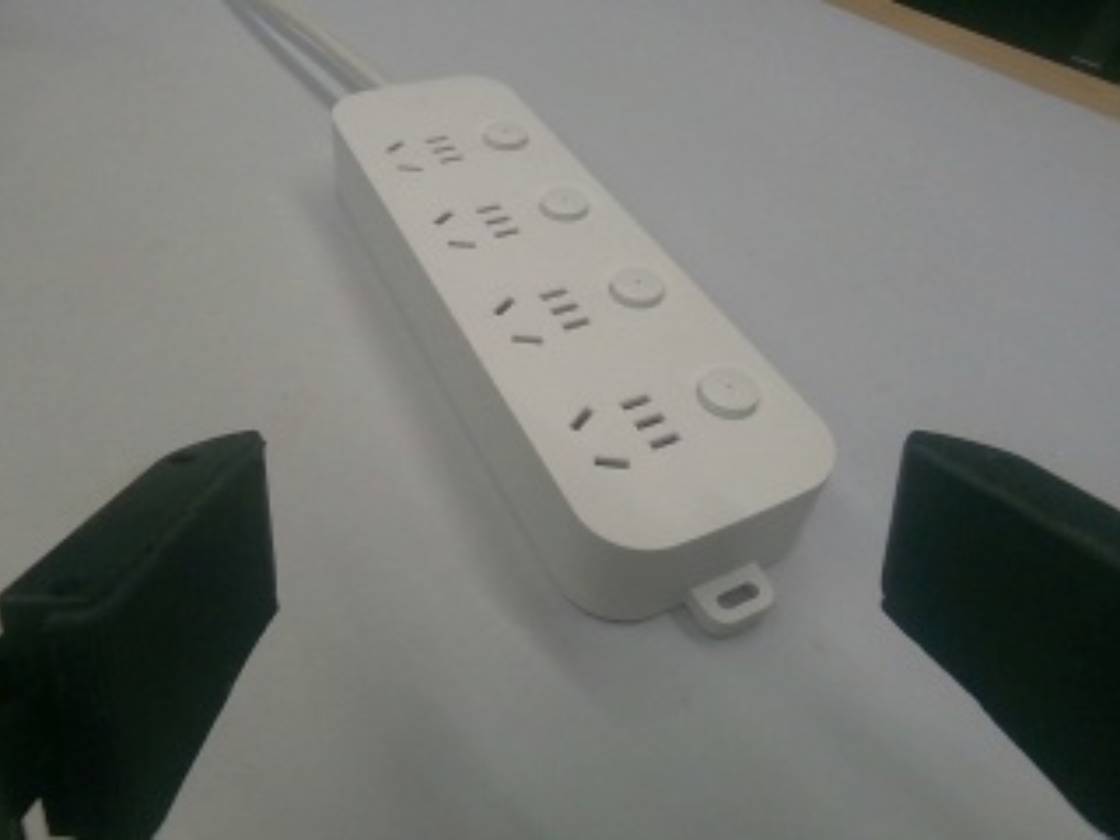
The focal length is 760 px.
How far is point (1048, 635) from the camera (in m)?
0.073
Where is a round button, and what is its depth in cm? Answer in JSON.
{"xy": [726, 390], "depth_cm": 18.0}
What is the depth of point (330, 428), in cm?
20.9
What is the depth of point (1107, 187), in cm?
32.0
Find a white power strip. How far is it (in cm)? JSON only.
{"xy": [656, 446], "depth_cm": 17.0}
